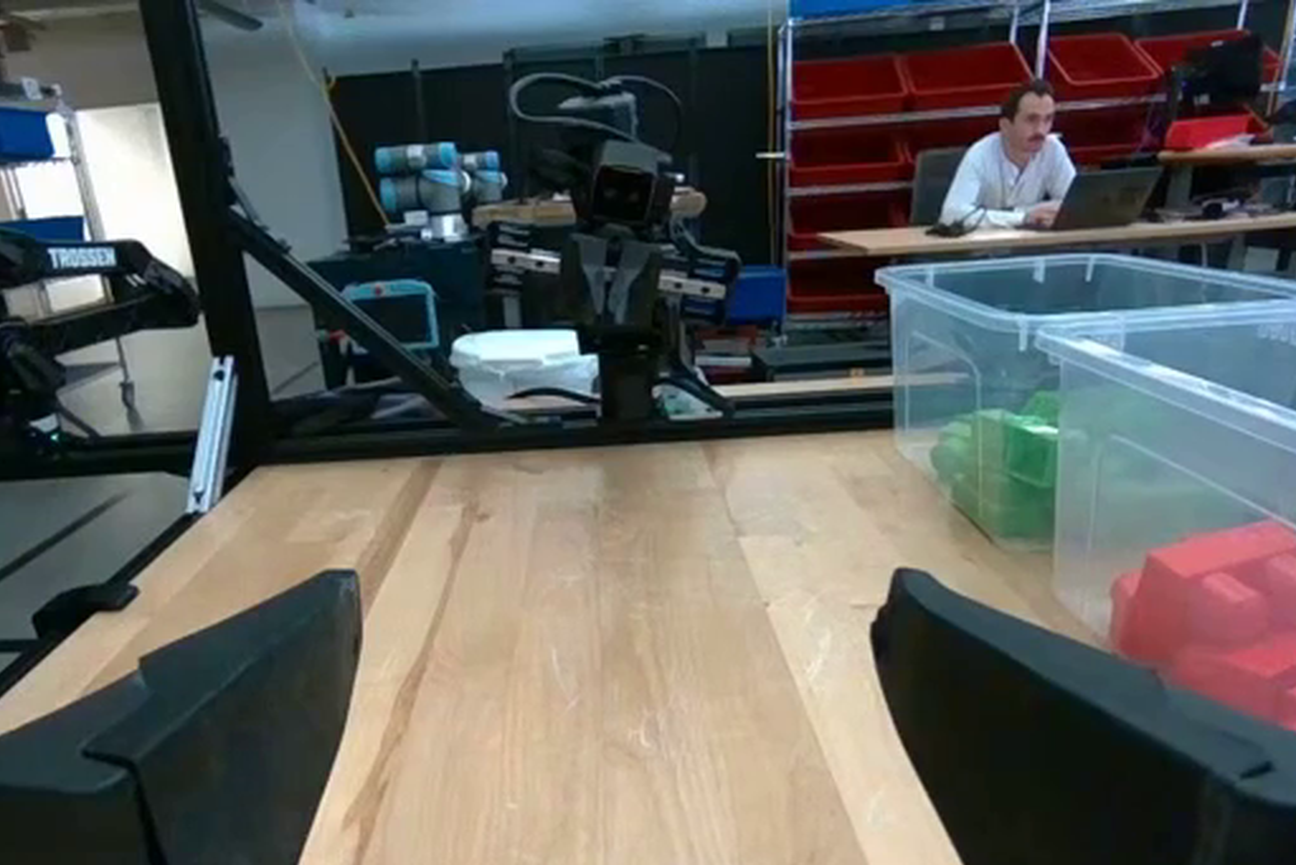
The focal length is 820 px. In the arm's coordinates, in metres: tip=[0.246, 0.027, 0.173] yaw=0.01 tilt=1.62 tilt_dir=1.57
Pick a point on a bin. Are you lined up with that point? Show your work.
Bin: at (1205, 506)
Going straight down, the gripper lands: below the image
Gap right in the image ≈ 0.240 m
Gap up in the image ≈ 0.199 m
Image right, in the arm's axes = (cos(yaw), sin(yaw)) = (cos(0.01), sin(0.01)) = (1.000, 0.010)
Image up, in the arm's axes = (-sin(yaw), cos(yaw)) = (-0.010, 1.000)
Move = gap right · image right + gap up · image up = 0.240 · (1.000, 0.010) + 0.199 · (-0.010, 1.000) = (0.238, 0.201) m
Goal = tip + move = (0.246, 0.027) + (0.238, 0.201) = (0.484, 0.228) m
Distance to move = √(0.238² + 0.201²) = 0.312 m
Lined up (within 0.02 m)? 0.312 ≥ 0.02, so no
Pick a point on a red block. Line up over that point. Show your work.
Red block: at (1228, 617)
Going straight down, the gripper lands: below the image
Gap right in the image ≈ 0.245 m
Gap up in the image ≈ 0.187 m
Image right, in the arm's axes = (cos(yaw), sin(yaw)) = (cos(0.01), sin(0.01)) = (1.000, 0.010)
Image up, in the arm's axes = (-sin(yaw), cos(yaw)) = (-0.010, 1.000)
Move = gap right · image right + gap up · image up = 0.245 · (1.000, 0.010) + 0.187 · (-0.010, 1.000) = (0.243, 0.189) m
Goal = tip + move = (0.246, 0.027) + (0.243, 0.189) = (0.489, 0.216) m
Distance to move = √(0.243² + 0.189²) = 0.308 m
Lined up already (within 0.02 m)? 0.308 ≥ 0.02, so no
